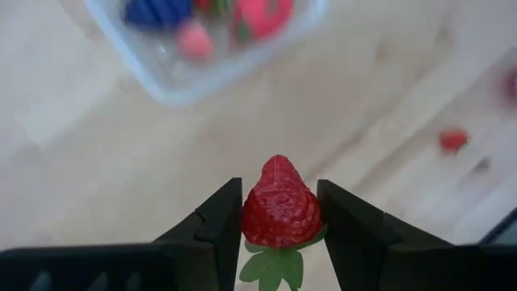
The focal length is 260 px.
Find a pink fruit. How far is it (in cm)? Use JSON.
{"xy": [192, 39], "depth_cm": 22.5}
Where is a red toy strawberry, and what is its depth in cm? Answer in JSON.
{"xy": [283, 223], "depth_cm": 9.0}
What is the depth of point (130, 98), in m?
0.247
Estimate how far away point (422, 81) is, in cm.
30.6
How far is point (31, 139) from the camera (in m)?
0.234
